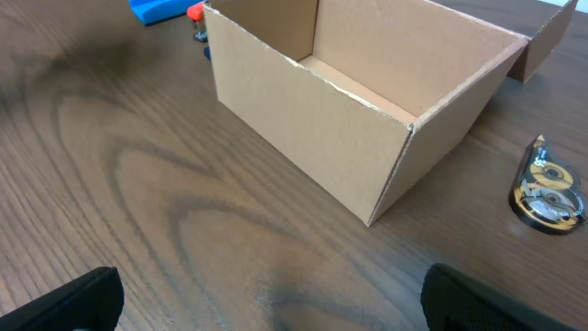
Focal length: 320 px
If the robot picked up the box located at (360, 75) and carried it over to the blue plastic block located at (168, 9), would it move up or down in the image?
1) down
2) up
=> 2
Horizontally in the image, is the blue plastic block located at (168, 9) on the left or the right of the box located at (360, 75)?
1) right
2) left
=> 2
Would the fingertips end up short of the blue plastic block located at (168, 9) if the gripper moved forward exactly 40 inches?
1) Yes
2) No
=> 2
